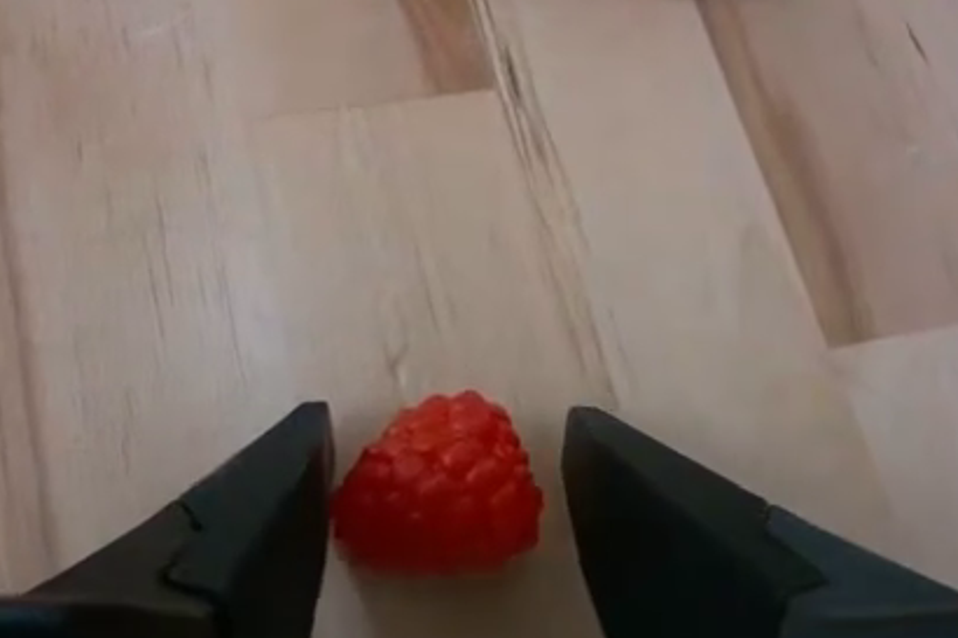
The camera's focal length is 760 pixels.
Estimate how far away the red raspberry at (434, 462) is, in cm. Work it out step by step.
Physical size ≈ 2.4 cm
Opposite edges: (431, 395), (439, 572)
Size in pixels = √((439 − 431)² + (572 − 395)²) = 177 px
Depth = focal length × physical size ÷ size in pixels = 760 × 2.4 ÷ 177 = 10.3 cm
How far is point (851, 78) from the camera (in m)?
0.14
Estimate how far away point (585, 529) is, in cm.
9.6
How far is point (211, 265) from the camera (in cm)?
11.6
